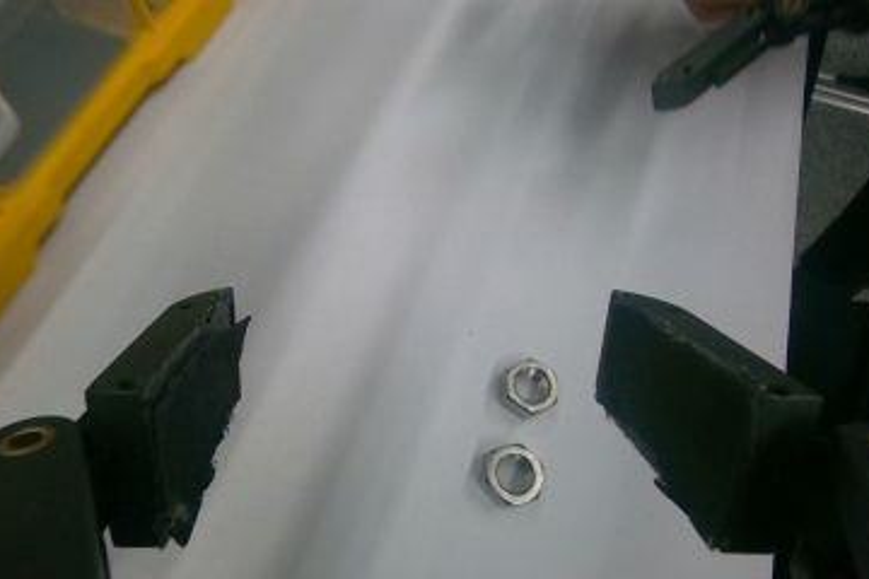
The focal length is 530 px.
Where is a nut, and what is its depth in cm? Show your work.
Position in the image: (532, 372)
Edge pixels: (531, 360), (531, 413)
Apparent size = 413 - 360 = 53 px
Actual size ≈ 2.1 cm
Distance from the camera = focal length · actual size / apparent size = 530 · 2.1 / 53 = 21.0 cm
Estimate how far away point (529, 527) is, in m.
0.20
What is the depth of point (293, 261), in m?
0.25
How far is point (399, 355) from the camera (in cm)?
22.7
